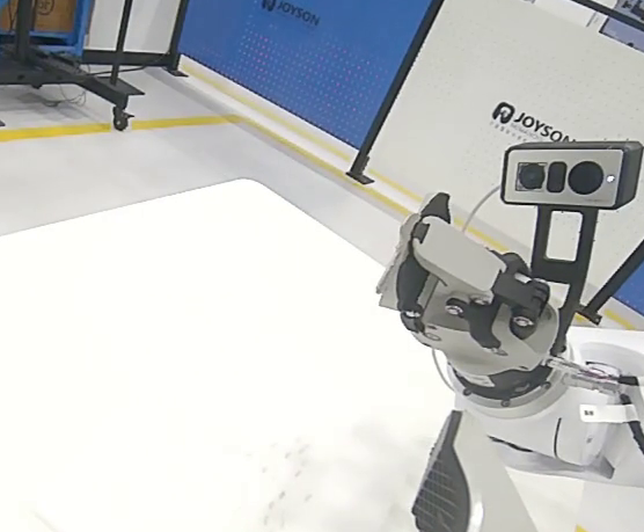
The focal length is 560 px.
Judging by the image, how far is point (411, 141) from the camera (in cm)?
335.7

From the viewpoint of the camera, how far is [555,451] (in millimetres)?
394

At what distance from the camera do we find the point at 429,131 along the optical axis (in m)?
3.309

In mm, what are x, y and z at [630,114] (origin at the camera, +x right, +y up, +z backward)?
(1335, 643, -2946)

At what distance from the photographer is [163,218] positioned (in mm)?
679

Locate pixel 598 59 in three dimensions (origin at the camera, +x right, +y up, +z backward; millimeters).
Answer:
(1183, 877, -2943)

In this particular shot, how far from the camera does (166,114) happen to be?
3.045m

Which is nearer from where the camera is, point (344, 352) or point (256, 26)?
point (344, 352)

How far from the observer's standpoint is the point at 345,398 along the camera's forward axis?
1.798 feet

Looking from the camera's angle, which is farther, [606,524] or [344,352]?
[606,524]

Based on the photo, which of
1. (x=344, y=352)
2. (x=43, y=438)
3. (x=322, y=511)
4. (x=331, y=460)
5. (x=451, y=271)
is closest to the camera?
(x=451, y=271)

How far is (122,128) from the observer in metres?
2.661

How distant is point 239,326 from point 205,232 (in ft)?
0.578

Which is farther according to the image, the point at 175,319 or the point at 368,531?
the point at 175,319

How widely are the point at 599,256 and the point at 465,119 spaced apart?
0.957 metres

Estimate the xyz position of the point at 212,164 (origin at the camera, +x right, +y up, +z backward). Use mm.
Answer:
(-529, 496, -2810)

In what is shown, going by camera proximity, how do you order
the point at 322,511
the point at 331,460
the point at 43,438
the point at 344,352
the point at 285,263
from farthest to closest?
the point at 285,263
the point at 344,352
the point at 331,460
the point at 322,511
the point at 43,438

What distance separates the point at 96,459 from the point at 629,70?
309.2 cm

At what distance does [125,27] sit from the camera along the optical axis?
9.910 feet

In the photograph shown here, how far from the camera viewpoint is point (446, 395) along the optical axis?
0.643 metres

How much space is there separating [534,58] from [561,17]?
182mm

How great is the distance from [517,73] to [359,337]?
2.736 meters

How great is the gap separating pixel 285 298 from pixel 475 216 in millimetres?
2831
